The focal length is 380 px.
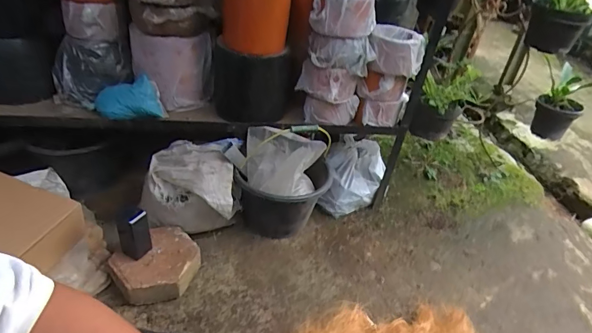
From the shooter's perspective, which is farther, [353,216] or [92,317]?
[353,216]

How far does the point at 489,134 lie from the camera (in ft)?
7.312

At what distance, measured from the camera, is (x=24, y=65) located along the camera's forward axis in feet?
3.022

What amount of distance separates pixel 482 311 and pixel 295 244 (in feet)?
1.836

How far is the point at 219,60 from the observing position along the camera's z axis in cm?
98.0

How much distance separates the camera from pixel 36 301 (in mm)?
302

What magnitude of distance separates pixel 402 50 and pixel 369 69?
98 mm

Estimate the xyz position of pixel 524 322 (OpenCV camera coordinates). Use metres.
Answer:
(0.627, 0.427, 1.052)

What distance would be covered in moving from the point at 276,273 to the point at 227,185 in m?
0.283

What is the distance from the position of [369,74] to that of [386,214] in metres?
0.527

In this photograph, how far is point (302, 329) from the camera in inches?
34.30

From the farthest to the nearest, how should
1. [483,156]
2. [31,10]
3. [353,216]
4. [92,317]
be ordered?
[483,156] > [353,216] > [31,10] > [92,317]

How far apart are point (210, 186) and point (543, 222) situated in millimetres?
1245

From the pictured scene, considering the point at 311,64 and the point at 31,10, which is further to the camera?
the point at 311,64

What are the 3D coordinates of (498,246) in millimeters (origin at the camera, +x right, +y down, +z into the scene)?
(687, 272, 1297)

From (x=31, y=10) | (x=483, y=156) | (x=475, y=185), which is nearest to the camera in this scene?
(x=31, y=10)

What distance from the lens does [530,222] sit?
4.663ft

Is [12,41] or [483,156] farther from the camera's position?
[483,156]

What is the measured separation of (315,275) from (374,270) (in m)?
0.192

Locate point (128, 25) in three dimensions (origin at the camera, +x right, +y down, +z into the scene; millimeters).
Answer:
(-397, -334, 909)

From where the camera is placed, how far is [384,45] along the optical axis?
1006mm

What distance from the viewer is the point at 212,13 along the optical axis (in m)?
0.971

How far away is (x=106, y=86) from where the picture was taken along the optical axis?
0.955m
